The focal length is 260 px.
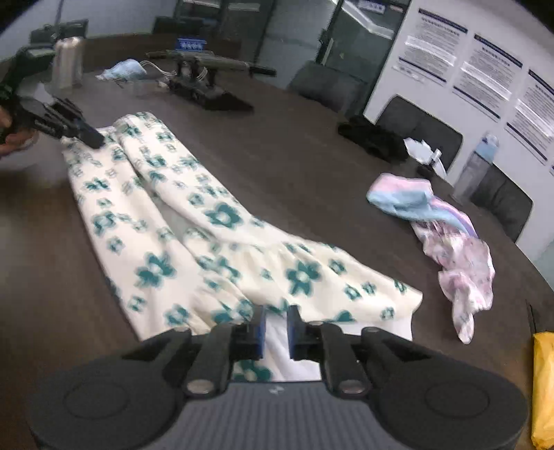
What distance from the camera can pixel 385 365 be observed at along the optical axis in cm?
6.3

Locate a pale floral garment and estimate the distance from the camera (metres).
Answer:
[460,270], 0.307 metres

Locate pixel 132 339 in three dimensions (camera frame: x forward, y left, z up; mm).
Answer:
(169, 114, -69)

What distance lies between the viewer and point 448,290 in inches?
12.26

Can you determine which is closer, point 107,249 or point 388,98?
point 107,249

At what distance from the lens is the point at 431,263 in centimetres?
36.9

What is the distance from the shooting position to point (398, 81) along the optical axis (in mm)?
2200

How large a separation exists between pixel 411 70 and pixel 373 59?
490 millimetres

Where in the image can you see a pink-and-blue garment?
(411, 201)

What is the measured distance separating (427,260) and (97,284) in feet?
1.481

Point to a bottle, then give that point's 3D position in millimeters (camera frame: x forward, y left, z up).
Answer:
[476,170], at (573, -587, 239)

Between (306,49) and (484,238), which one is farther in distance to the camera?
(306,49)

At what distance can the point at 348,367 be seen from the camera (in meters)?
0.065

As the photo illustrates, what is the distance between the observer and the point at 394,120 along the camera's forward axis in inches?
47.90

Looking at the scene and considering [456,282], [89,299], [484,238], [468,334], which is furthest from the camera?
[484,238]

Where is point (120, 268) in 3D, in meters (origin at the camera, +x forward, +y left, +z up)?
(0.198, 0.141, -0.016)

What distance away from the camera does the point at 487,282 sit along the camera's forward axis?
26.5 cm

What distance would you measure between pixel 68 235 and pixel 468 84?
314.5 cm

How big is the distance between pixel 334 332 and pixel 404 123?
149.4 cm

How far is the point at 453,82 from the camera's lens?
1791 mm
